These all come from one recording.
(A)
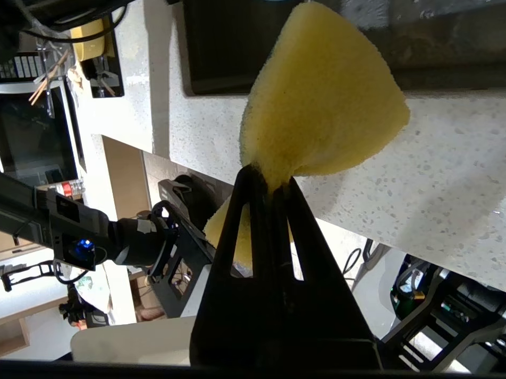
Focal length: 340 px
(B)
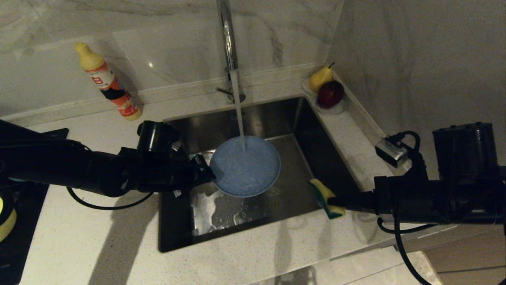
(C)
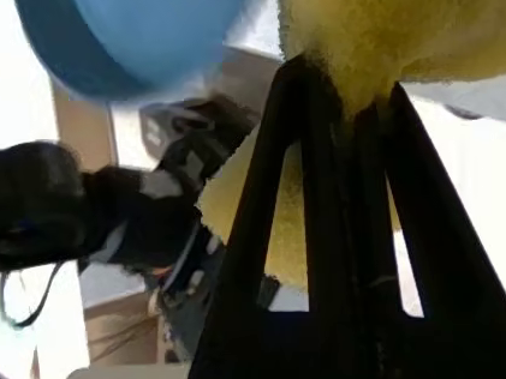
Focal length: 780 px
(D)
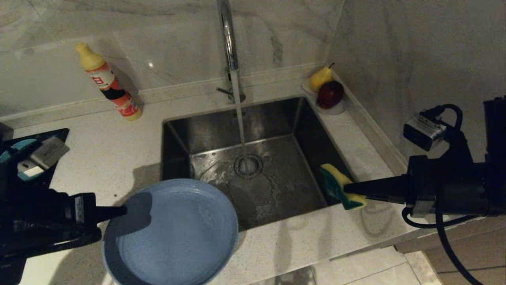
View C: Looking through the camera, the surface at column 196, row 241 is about 0.672 m away.
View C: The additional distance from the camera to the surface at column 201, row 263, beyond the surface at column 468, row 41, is 0.563 m.
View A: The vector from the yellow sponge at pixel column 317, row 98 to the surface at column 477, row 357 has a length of 1.072 m.
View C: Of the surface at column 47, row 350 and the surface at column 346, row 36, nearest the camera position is the surface at column 346, row 36.
